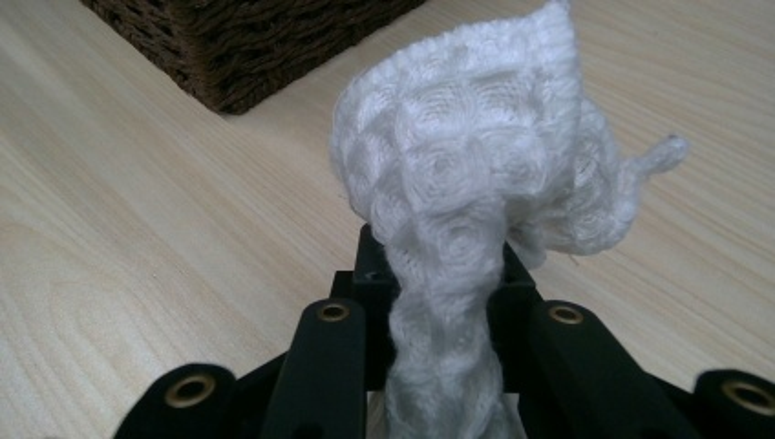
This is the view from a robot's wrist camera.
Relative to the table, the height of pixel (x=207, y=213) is 0.0 in.
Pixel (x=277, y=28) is 1.3 in above the table.
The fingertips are 1.8 in off the table.
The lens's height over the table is 5.7 in.
